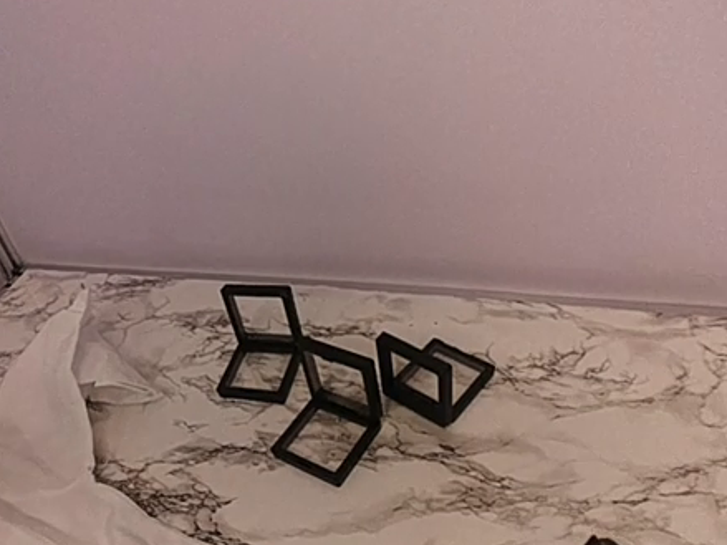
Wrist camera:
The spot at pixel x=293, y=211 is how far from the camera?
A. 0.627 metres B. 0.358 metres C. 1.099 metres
A.
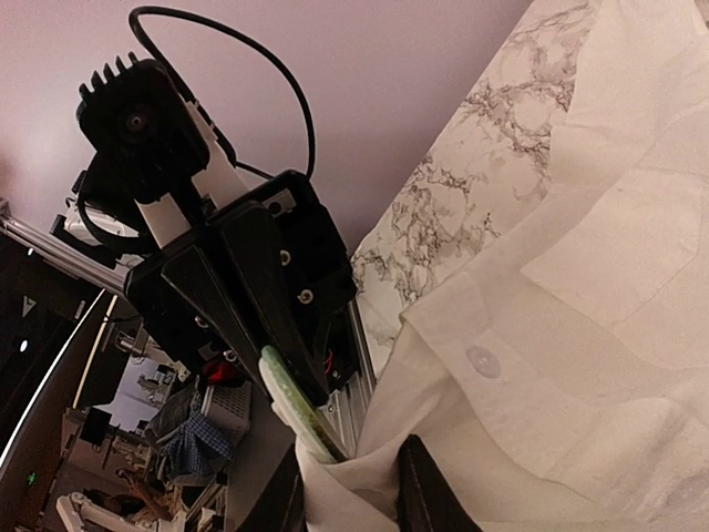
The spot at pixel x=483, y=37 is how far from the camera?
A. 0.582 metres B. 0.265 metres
A.
